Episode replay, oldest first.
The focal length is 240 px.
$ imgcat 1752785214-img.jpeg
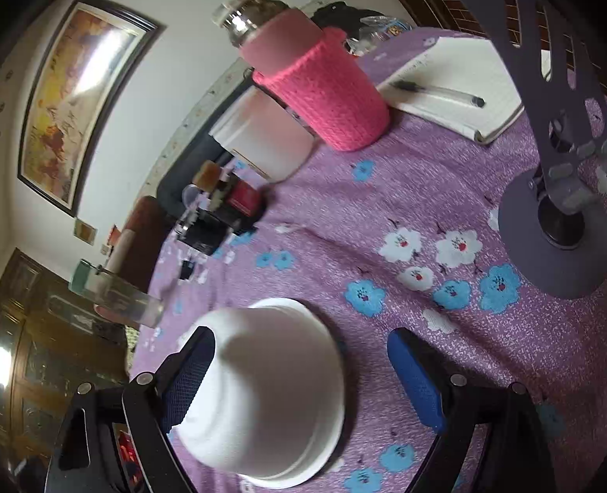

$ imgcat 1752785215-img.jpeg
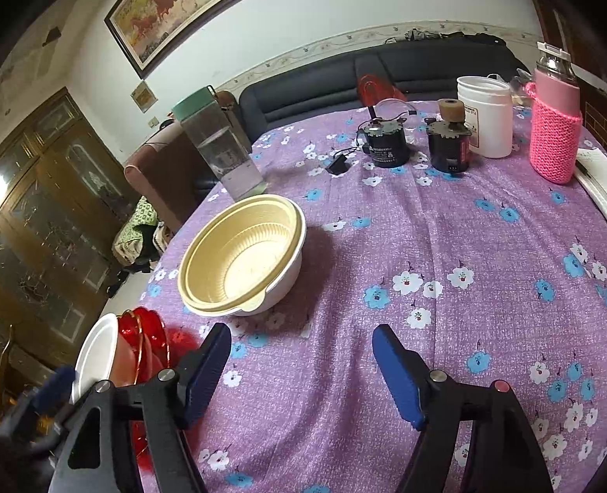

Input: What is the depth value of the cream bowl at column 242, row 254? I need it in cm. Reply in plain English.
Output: Roughly 29 cm from the viewpoint.
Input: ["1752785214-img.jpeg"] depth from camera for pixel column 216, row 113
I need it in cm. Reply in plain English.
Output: It's roughly 122 cm from the lens.
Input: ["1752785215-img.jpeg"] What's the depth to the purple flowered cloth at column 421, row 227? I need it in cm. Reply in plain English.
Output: The depth is 22 cm.
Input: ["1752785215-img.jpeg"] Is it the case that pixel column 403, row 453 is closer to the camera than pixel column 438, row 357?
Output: yes
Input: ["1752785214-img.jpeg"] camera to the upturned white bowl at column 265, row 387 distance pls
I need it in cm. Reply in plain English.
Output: Depth: 10 cm.
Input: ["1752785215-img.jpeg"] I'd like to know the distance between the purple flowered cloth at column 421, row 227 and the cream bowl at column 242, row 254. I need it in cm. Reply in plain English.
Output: Best guess: 21 cm.
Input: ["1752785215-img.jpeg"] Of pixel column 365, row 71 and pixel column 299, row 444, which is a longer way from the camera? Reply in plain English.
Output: Pixel column 365, row 71 is farther.
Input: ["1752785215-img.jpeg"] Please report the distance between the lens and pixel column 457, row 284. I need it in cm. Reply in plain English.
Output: 17 cm or so.
